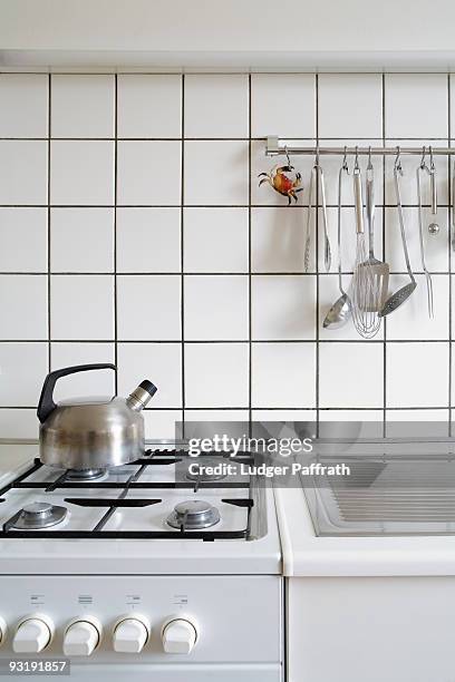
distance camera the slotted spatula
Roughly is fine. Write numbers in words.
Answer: One hundred sixty-three centimetres.
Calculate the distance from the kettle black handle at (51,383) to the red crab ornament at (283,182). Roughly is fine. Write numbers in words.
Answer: Sixty-six centimetres.
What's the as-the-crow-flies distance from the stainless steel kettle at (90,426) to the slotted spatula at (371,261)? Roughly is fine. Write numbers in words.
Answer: Seventy-one centimetres.
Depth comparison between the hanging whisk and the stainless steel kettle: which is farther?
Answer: The hanging whisk.
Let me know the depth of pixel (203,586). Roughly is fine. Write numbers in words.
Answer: One hundred sixteen centimetres.
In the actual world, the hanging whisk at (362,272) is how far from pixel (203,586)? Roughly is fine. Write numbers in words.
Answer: Seventy-nine centimetres.
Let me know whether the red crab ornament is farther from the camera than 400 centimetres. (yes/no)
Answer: No.
